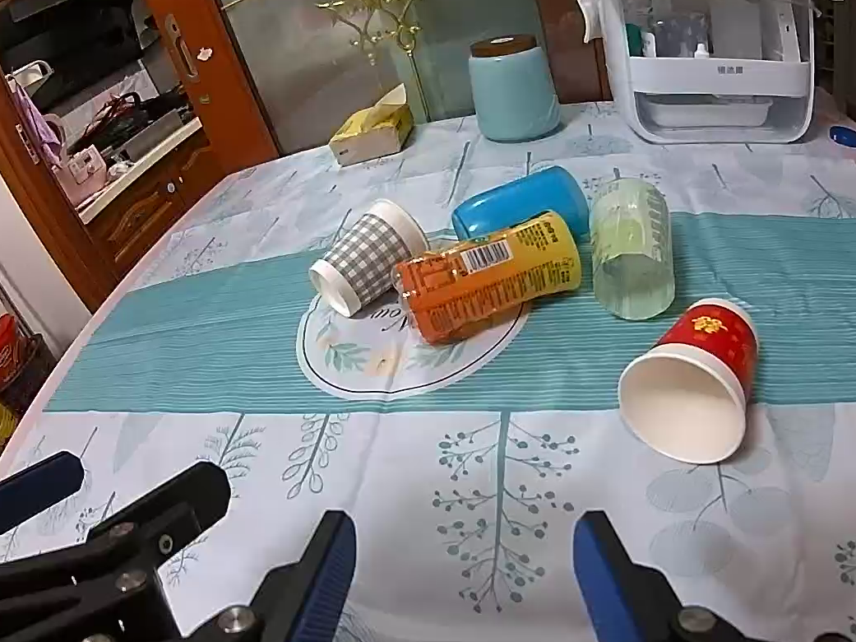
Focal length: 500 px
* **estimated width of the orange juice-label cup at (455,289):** 0.054 meters
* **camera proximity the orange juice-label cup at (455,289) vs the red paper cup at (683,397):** The red paper cup
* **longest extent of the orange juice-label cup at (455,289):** 0.125 meters
